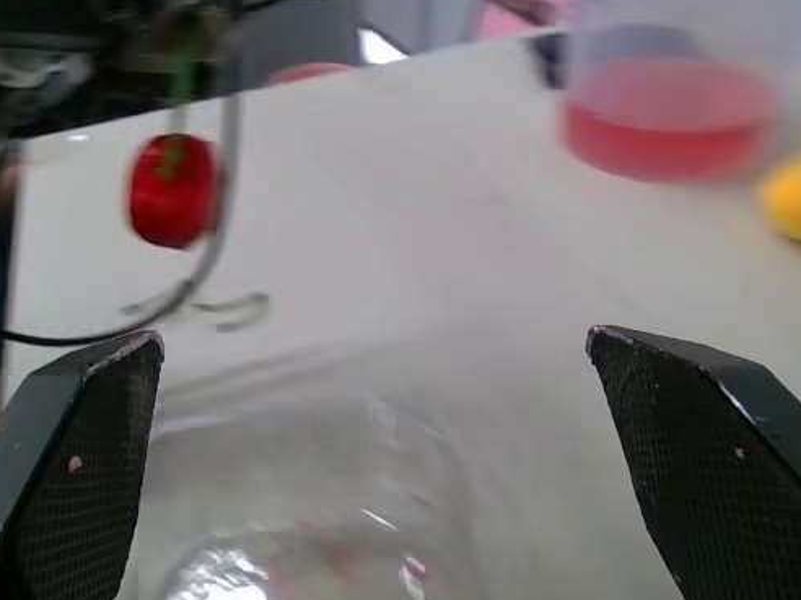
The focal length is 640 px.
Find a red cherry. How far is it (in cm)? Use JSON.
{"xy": [175, 187], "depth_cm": 16.4}
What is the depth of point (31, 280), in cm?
50.1
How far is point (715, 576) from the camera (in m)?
0.071
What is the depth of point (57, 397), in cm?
7.0
